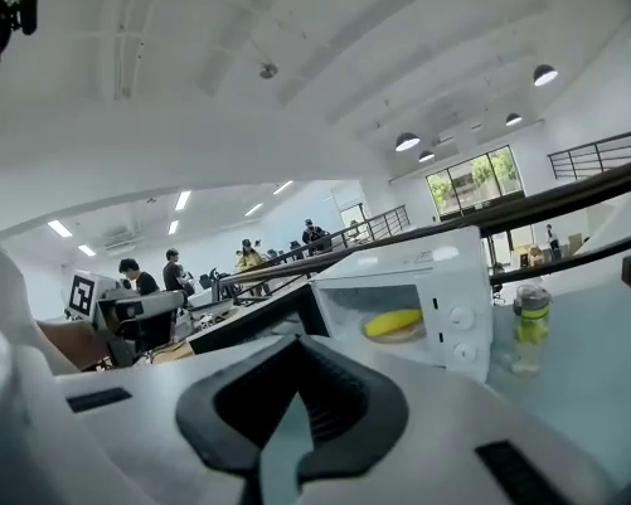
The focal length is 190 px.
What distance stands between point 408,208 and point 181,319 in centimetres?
670.9

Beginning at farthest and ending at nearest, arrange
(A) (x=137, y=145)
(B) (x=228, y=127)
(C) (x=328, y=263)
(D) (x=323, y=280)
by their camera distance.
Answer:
(B) (x=228, y=127) → (A) (x=137, y=145) → (C) (x=328, y=263) → (D) (x=323, y=280)

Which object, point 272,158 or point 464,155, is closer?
point 272,158

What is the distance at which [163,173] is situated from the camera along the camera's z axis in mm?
1592

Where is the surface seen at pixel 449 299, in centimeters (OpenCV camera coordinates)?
(22.4, 8.0, 28.5)

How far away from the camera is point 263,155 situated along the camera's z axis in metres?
2.567

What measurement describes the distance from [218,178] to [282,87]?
1907 mm

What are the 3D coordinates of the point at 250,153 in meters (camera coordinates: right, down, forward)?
(-0.927, -1.419, 2.399)

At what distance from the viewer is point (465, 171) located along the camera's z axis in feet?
15.469

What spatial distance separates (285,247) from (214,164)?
147.82 inches

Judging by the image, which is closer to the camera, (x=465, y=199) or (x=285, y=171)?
(x=285, y=171)

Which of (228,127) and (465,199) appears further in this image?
(465,199)

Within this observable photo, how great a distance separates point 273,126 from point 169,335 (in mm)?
3379

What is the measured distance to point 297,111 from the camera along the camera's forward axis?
3.078m

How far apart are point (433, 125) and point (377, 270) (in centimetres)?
596.9

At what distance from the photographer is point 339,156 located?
3.899 m

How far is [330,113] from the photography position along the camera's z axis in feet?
11.269

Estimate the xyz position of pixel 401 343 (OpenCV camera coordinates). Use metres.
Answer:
(0.220, 0.233, 0.449)

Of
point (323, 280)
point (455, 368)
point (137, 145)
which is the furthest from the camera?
point (137, 145)

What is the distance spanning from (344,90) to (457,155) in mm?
3900

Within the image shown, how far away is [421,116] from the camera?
3735 mm

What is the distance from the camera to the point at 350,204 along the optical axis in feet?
16.849

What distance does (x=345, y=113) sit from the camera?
11.104 ft
